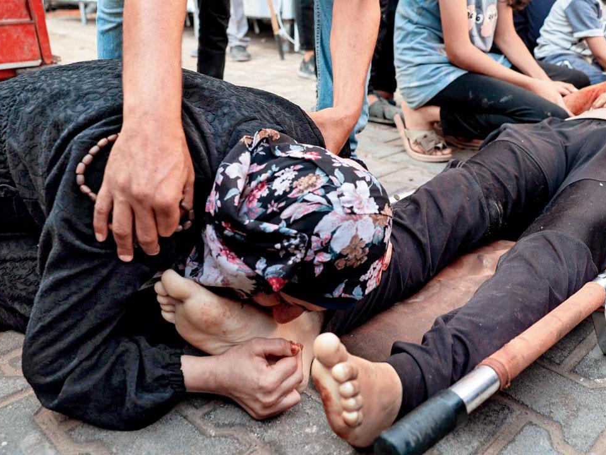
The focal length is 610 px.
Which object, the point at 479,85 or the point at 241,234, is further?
the point at 479,85

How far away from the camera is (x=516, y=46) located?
332 cm

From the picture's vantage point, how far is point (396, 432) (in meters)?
1.01

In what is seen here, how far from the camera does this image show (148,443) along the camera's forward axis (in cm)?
127

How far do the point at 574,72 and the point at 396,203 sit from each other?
219 centimetres

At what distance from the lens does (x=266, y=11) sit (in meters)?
6.76

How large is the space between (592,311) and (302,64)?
4.45 m

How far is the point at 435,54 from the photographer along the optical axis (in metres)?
3.13

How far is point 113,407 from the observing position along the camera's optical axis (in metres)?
1.25

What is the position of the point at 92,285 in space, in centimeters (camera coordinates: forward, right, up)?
(113, -39, -11)

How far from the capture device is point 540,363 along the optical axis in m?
1.53

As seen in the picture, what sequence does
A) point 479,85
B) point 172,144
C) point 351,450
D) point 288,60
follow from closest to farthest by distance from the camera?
point 172,144
point 351,450
point 479,85
point 288,60

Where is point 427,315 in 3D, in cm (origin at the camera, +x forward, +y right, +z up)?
(171, 35, -25)

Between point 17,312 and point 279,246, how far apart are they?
2.90 ft

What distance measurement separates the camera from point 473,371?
116cm

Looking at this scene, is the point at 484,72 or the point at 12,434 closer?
the point at 12,434

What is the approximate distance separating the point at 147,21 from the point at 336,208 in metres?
0.49

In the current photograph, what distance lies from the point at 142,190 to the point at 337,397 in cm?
50

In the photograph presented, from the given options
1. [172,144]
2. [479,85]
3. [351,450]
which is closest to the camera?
[172,144]

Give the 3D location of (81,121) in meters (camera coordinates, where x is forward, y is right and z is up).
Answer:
(1.13, -0.41, 0.20)

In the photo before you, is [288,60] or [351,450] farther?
[288,60]

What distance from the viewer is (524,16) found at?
409 cm

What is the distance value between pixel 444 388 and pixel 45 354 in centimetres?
78
